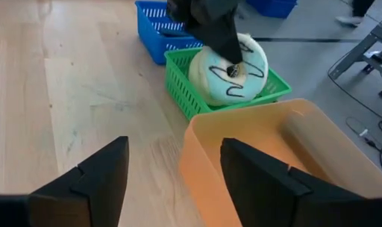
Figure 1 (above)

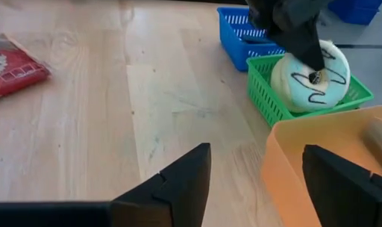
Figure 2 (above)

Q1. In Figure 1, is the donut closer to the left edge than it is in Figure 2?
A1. yes

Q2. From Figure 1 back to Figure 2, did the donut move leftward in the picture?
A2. no

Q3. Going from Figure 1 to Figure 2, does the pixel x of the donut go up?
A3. yes

